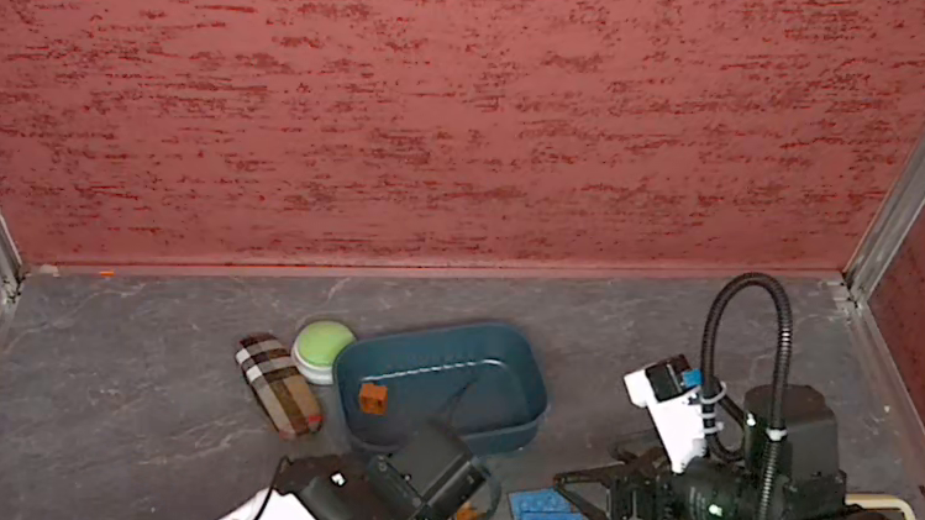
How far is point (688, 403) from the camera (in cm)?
74.5
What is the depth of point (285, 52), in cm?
101.5
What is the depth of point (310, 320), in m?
1.19
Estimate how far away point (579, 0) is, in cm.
96.5
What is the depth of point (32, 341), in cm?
117.9
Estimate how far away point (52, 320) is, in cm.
119.9
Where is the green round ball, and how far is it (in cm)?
(314, 350), 112.2 cm
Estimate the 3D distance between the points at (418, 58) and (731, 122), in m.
0.40
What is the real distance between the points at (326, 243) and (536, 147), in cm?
32.5
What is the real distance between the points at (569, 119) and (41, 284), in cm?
74.8
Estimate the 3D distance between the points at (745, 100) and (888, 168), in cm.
24.5
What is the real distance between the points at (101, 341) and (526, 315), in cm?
56.4
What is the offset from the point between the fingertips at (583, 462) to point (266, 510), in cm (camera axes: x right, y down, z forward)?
-25.6, -0.3, -28.2
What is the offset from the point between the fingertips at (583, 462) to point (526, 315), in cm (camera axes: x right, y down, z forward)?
0.1, -15.5, 37.3
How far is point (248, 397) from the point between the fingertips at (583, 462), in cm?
44.6
